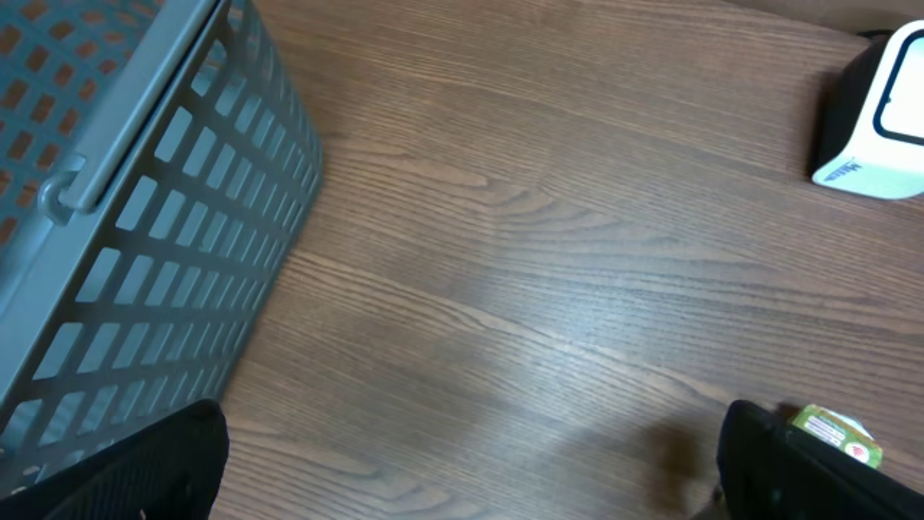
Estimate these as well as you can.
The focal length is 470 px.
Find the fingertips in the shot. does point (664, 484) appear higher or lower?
Lower.
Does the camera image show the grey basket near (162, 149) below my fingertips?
No.
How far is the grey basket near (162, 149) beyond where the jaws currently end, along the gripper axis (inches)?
5.8 in.
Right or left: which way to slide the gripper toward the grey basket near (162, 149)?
Left.
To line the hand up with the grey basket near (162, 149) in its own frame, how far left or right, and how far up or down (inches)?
5.5 in to the left, then 0.9 in up.
